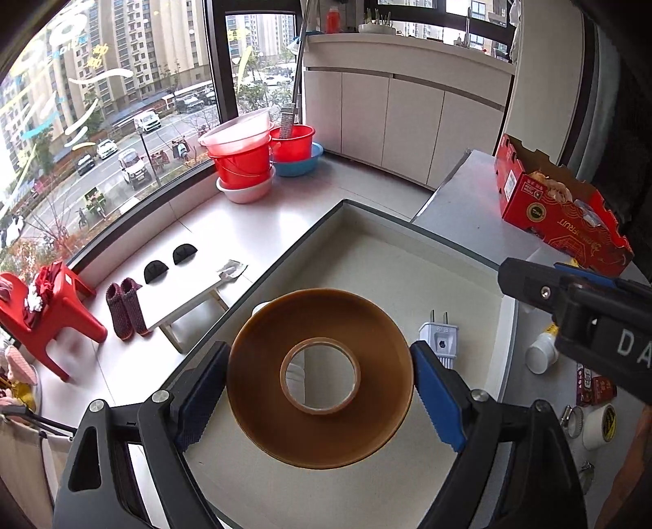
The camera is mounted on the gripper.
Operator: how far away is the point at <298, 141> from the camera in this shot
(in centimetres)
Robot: It's about 123.6cm away.
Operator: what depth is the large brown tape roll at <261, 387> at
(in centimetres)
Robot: Its depth is about 10.0cm.
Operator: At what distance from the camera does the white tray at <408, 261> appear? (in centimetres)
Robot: It's about 25.0cm away.
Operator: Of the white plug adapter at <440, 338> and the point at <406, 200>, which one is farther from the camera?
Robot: My answer is the point at <406, 200>.
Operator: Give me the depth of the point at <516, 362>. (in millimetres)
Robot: The depth is 174mm.
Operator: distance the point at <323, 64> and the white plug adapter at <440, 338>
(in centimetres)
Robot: Around 152.9cm, point to point.
